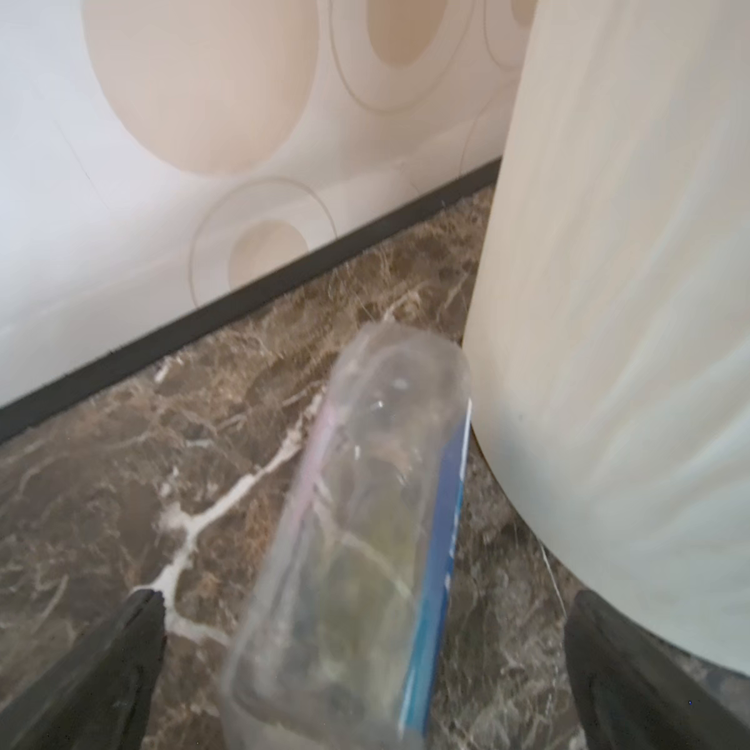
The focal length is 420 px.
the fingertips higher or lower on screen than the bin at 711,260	lower
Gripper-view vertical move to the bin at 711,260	up
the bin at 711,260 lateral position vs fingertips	6 cm to the right
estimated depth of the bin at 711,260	7 cm
